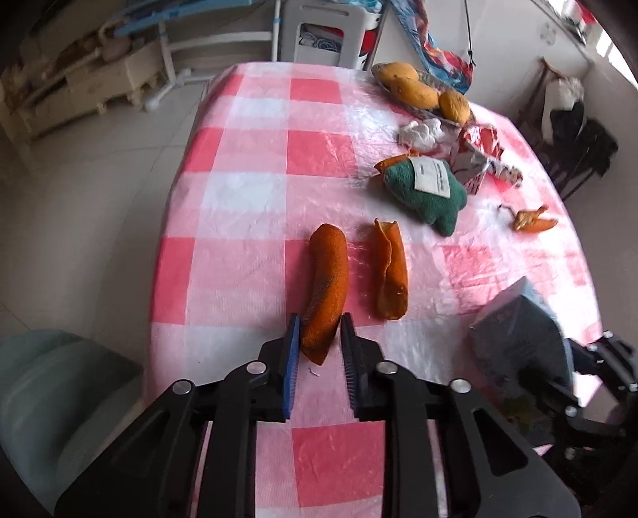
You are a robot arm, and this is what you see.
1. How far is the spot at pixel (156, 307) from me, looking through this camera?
I'd say 11.7 centimetres.
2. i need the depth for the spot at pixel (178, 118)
Somewhere near 80.3 centimetres.
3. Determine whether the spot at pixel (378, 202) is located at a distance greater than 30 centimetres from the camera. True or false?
false
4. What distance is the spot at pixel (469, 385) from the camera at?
Roughly 6.2 centimetres.
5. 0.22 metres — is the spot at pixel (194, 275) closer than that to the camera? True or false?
true
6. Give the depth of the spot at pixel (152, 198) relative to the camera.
Depth: 63.2 centimetres.
